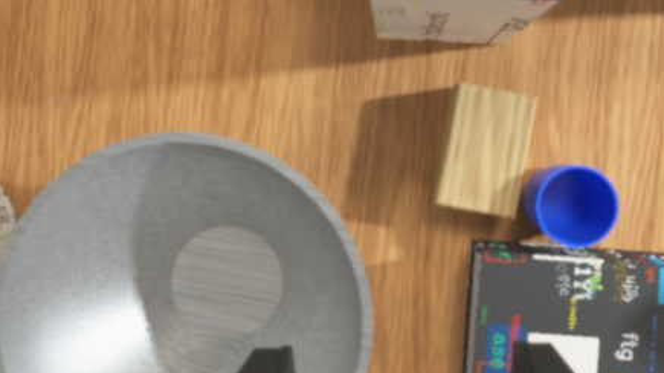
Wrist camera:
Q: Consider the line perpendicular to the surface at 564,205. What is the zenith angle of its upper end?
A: Around 0°
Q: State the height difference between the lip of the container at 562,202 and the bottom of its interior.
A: Around 29 mm
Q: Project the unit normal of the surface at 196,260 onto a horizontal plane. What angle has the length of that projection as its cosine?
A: Around 90°
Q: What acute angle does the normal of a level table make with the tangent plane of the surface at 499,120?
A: Around 90°
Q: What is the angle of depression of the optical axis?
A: Around 82°
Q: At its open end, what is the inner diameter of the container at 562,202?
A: Around 30 mm
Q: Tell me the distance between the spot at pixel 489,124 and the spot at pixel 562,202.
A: Around 53 mm
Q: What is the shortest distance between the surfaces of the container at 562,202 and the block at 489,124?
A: Around 5 mm
